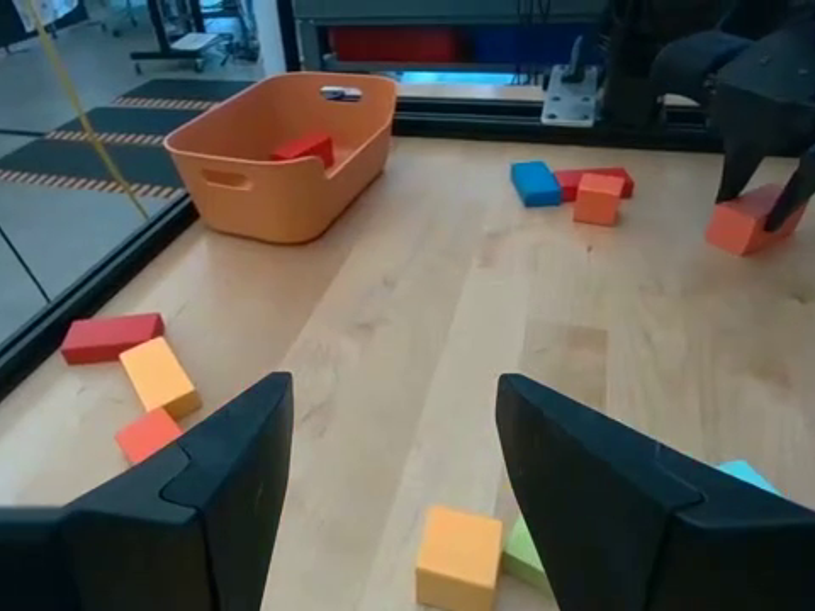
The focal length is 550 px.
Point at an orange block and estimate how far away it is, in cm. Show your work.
Location: (163, 387)
Edges: (136, 392), (182, 370)
Span in pixels = √((182 - 136)² + (392 - 370)²) = 51 px
Actual span ≈ 2.8 cm
Depth = focal length × actual span / span in pixels = 550 × 2.8 / 51 = 30.2 cm
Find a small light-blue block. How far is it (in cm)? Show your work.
Location: (537, 187)
Edges: (513, 184), (557, 184)
Span in pixels = 557 - 513 = 44 px
Actual span ≈ 3.6 cm
Depth = focal length × actual span / span in pixels = 550 × 3.6 / 44 = 45.0 cm
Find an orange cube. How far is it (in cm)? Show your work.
Location: (601, 187)
Edges: (595, 222), (602, 175)
Span in pixels = √((602 - 595)² + (222 - 175)²) = 48 px
Actual span ≈ 3.7 cm
Depth = focal length × actual span / span in pixels = 550 × 3.7 / 48 = 42.4 cm
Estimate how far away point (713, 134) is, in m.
0.503
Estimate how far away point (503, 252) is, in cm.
41.7
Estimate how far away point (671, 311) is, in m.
0.349
